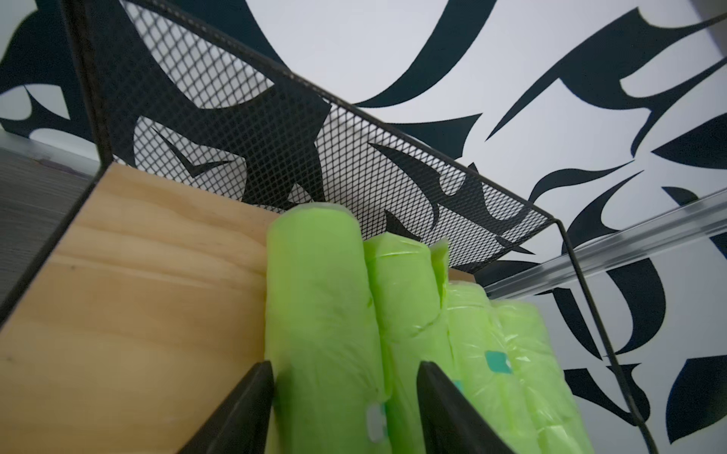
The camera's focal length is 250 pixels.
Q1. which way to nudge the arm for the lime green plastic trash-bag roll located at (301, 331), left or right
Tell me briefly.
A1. Left, I think.

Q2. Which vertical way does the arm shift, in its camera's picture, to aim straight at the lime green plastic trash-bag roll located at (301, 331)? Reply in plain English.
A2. Up, toward the lime green plastic trash-bag roll located at (301, 331).

